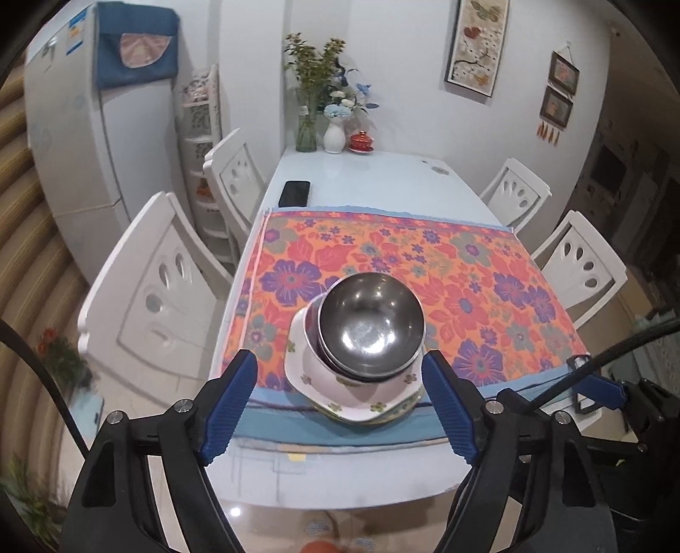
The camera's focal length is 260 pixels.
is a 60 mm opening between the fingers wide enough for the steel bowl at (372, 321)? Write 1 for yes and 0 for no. 0
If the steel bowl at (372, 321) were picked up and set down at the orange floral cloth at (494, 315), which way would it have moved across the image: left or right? right
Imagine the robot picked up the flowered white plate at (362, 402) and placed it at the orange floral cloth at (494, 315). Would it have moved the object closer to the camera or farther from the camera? farther
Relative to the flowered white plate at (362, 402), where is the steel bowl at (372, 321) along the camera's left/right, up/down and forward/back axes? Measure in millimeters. right: 9 / up: 105 / back: 6
